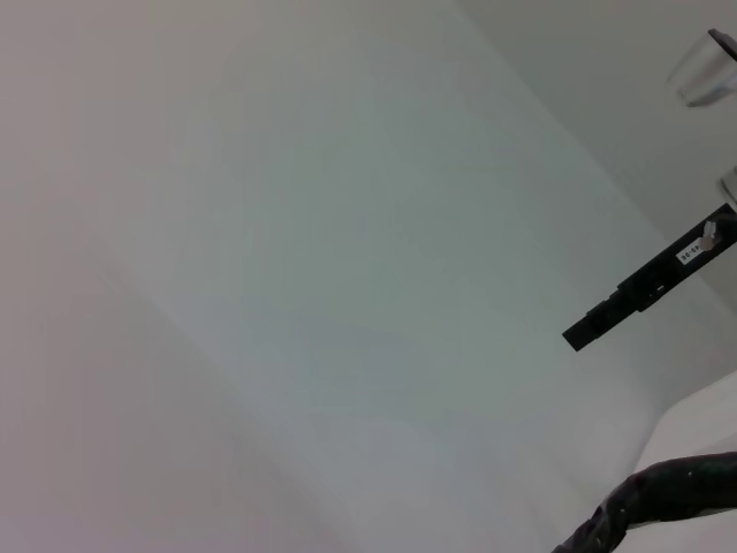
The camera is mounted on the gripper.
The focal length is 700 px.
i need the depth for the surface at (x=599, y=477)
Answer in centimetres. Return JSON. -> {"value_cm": 65.4}
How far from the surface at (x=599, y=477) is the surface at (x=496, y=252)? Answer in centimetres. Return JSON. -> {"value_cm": 23.1}
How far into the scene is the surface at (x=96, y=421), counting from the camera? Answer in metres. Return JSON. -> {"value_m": 0.446}
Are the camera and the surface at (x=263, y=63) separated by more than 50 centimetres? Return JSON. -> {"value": true}
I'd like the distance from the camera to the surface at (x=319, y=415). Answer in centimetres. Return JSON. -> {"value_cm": 52.2}
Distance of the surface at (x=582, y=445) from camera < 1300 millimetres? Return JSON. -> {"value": true}
